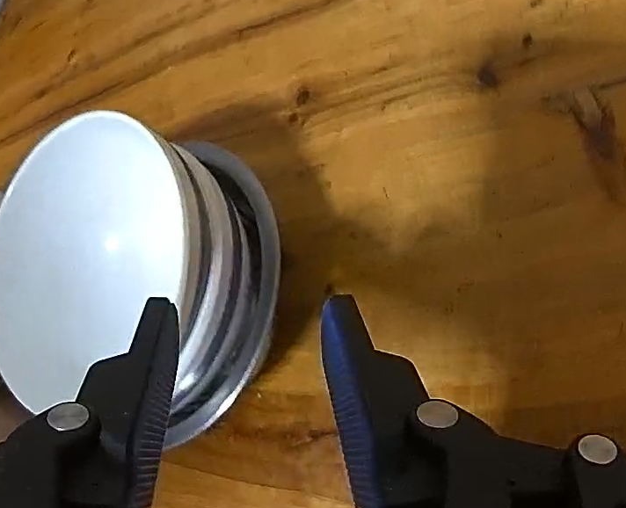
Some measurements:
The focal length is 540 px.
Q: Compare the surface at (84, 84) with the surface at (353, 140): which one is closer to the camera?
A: the surface at (353, 140)
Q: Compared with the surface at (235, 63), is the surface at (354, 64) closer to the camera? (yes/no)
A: yes
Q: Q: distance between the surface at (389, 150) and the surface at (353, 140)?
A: approx. 0.7 inches
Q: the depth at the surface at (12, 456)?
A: approx. 2.7 inches
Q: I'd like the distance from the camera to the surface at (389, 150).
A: approx. 8.5 inches
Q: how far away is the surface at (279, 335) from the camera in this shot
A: approx. 8.5 inches
